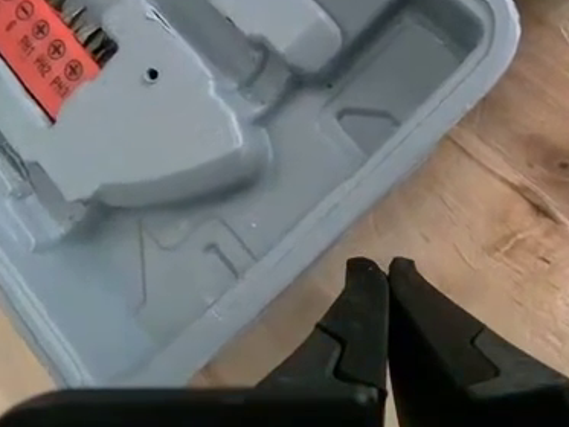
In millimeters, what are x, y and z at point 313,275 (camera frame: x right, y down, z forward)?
(7, 15, 119)

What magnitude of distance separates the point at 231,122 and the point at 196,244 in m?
0.032

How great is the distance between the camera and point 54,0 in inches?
5.01

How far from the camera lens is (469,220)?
0.107 meters

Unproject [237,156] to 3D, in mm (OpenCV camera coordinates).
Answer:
(-10, -12, 109)

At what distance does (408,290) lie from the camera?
0.086m

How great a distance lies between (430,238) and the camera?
11.0 centimetres

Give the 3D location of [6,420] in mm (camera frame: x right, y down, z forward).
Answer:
(-19, 14, 36)

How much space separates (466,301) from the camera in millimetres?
107

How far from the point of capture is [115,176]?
0.384 feet

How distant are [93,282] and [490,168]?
100 millimetres

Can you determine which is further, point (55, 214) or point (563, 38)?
point (55, 214)

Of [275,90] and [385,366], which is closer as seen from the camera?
[385,366]

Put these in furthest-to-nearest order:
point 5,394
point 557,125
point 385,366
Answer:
point 5,394 > point 557,125 > point 385,366

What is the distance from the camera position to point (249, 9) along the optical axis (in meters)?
0.106

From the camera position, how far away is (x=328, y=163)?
0.111 metres

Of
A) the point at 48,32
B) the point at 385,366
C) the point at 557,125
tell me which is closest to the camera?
the point at 385,366

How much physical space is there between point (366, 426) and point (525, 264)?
0.084m

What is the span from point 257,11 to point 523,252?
7.8 centimetres

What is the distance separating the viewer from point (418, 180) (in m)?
0.111

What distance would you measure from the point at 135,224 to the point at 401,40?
78 mm

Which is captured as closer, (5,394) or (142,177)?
(142,177)
